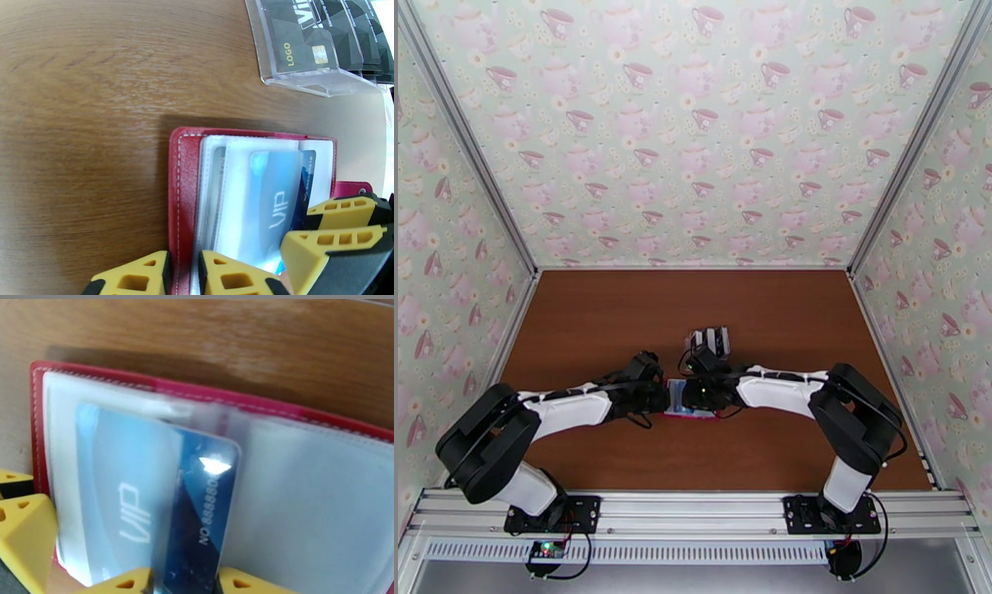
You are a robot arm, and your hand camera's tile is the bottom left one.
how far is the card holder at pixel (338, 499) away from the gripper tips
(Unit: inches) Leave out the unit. 2.0
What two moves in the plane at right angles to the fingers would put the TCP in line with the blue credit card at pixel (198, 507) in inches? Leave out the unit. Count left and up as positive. [0.0, 1.1]
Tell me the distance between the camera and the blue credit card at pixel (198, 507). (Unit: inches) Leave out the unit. 3.2
